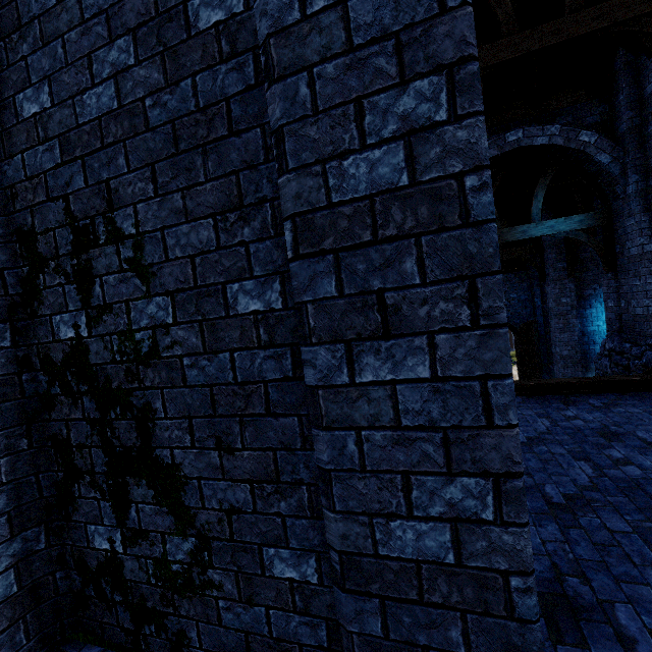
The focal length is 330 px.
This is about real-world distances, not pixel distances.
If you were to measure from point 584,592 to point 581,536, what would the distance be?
636 mm

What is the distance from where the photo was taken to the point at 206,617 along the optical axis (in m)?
2.11

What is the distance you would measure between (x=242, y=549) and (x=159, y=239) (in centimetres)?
195

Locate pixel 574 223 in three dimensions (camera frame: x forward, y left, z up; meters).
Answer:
(9.10, -6.93, 2.86)

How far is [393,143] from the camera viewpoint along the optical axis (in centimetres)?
123

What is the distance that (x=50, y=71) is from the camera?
2.16m

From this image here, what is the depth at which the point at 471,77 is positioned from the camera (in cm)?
113

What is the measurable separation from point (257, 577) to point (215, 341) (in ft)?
4.71

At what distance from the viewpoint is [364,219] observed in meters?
1.29

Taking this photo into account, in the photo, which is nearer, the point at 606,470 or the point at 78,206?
the point at 78,206

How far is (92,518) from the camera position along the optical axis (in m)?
2.39

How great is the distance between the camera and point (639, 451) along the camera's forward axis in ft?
13.3

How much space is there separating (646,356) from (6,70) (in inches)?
450

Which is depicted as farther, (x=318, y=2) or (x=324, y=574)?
(x=324, y=574)

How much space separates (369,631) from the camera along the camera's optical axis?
4.70 feet

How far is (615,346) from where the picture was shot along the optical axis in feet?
29.2

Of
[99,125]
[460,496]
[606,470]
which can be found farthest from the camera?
[606,470]

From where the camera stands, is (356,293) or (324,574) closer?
(356,293)

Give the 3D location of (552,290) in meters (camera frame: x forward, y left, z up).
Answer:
(13.88, -9.65, 1.50)

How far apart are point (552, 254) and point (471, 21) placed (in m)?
15.7

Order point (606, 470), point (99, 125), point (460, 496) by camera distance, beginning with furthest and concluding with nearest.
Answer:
1. point (606, 470)
2. point (99, 125)
3. point (460, 496)

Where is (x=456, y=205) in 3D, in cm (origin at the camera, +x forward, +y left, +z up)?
(118, -47, 44)

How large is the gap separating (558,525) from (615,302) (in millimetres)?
8808
